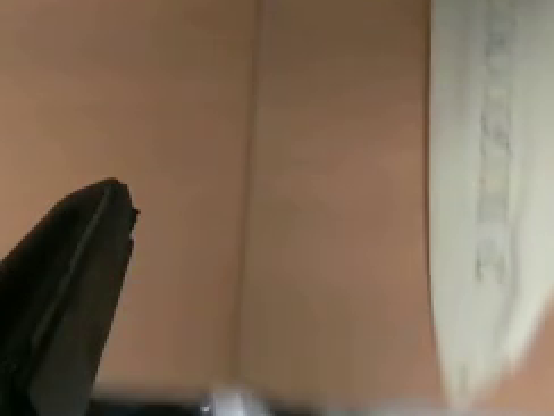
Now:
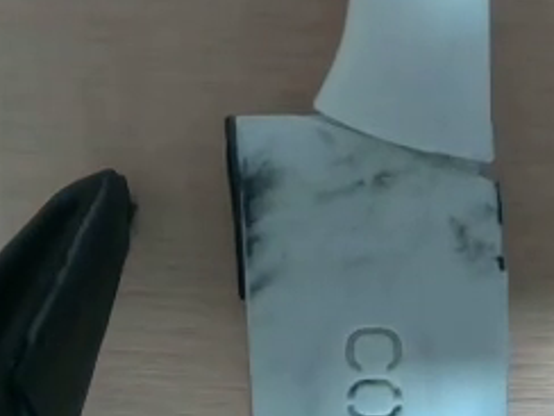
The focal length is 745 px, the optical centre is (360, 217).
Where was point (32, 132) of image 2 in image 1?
out of view
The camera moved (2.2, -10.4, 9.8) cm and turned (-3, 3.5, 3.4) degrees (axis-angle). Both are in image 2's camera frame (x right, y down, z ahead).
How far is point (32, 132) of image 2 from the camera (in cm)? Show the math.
Same point in image 1: out of view, so can't triangulate
Depth ≈ 13.3 cm
